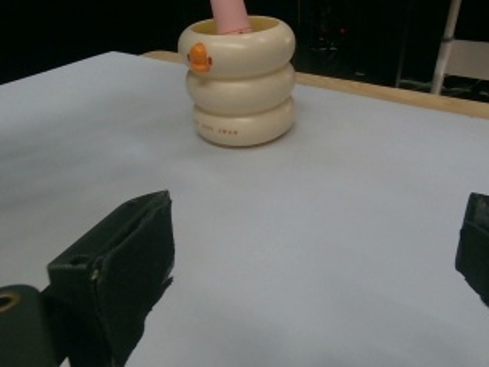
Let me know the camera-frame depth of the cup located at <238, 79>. Around 28.7 cm.
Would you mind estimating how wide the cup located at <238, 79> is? Probably around 9.5 cm.
